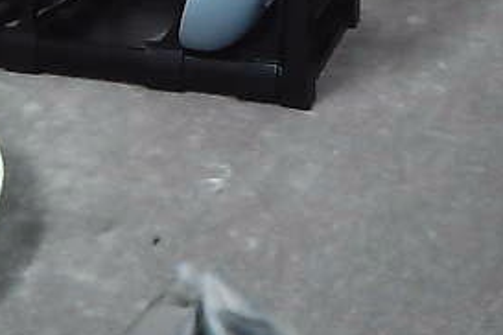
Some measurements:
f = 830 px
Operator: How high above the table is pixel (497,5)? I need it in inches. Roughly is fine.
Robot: 0 inches
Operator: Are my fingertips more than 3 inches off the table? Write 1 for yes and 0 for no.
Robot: 1
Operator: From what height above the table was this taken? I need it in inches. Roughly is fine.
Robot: 9 inches
